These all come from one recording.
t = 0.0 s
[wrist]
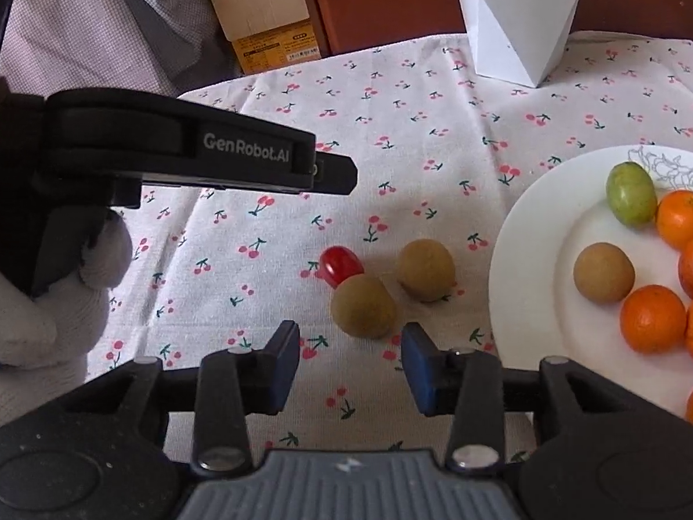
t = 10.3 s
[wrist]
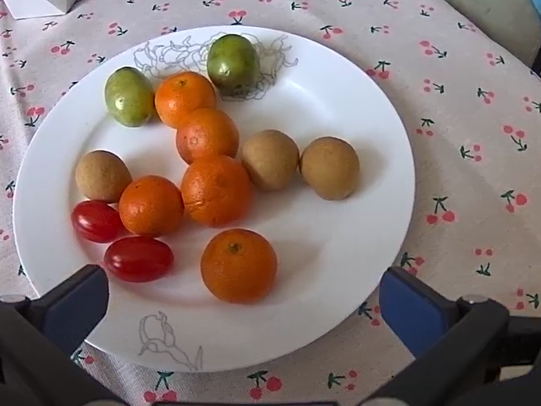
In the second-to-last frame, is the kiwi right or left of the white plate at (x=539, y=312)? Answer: left
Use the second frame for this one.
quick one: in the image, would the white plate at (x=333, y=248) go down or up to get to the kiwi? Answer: up
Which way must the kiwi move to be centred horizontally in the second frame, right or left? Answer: right
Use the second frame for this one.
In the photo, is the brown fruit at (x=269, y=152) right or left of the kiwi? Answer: right
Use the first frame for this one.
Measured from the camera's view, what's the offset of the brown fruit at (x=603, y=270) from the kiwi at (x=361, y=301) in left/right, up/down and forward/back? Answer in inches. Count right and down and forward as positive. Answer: (+4.0, -0.5, -0.8)
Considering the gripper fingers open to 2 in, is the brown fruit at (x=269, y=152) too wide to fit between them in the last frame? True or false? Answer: False.
